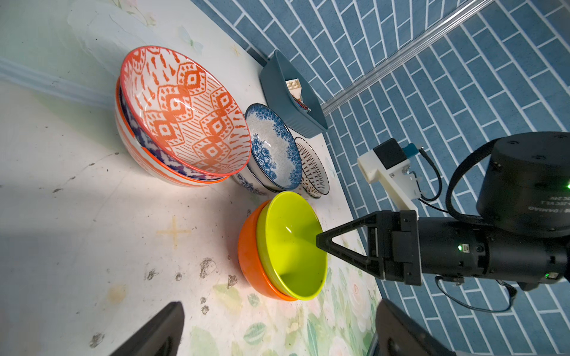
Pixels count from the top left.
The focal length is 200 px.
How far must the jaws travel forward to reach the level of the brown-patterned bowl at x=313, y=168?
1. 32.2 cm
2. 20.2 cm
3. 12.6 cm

1

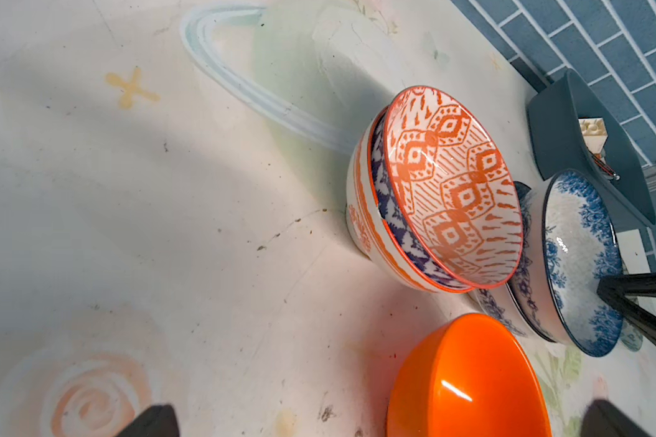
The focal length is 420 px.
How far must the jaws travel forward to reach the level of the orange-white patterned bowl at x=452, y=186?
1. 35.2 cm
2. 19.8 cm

2

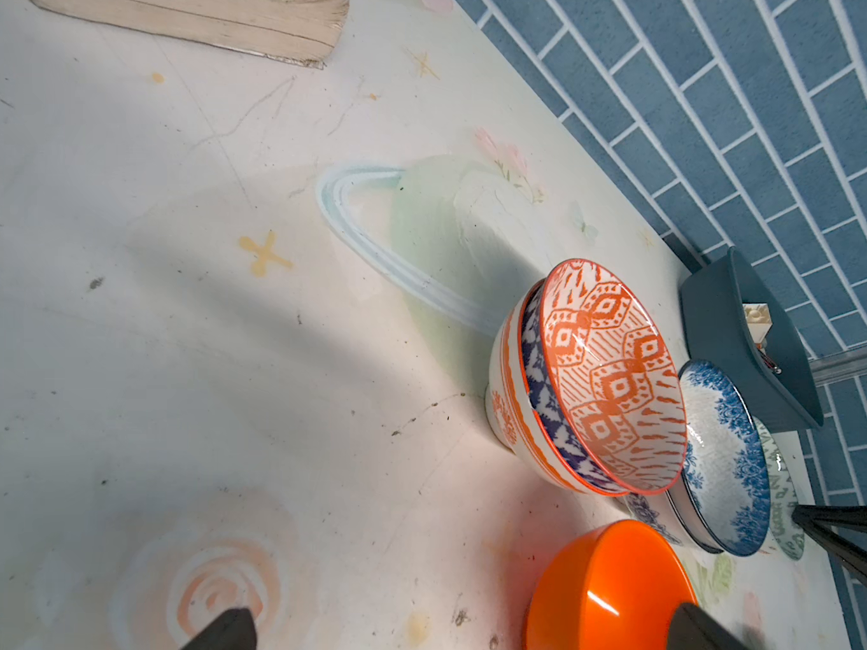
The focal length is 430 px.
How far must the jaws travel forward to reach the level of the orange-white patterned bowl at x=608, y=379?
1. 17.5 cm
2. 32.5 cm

1

